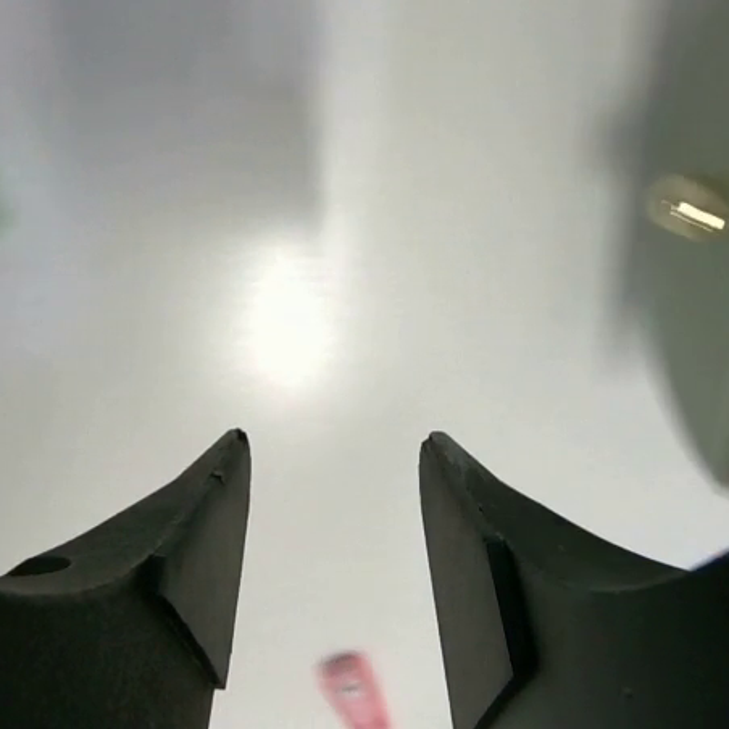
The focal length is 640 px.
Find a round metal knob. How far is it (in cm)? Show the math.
Pixel: (687, 207)
Edges: (678, 234), (704, 182)
Size in pixels = sqrt((704 - 678)**2 + (234 - 182)**2) = 58 px
Real size ~ 2.0 cm
Depth = focal length * real size / size in pixels = 640 * 2.0 / 58 = 22.1 cm
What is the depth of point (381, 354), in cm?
29.9
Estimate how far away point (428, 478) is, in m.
0.14
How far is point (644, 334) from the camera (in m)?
0.32
